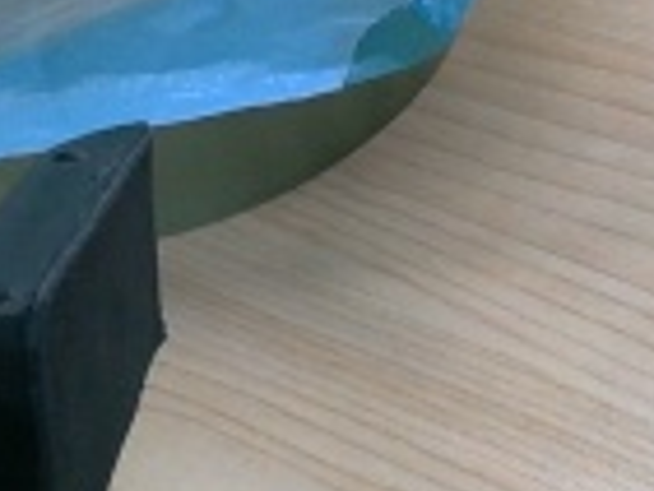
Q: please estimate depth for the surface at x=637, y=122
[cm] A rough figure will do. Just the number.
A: 22
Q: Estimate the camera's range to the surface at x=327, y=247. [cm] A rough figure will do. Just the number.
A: 22
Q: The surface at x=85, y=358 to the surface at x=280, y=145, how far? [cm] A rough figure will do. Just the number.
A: 15
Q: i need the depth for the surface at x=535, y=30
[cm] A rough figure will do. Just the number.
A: 26
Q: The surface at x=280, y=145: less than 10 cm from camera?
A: no
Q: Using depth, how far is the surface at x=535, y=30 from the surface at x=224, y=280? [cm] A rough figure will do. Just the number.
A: 10
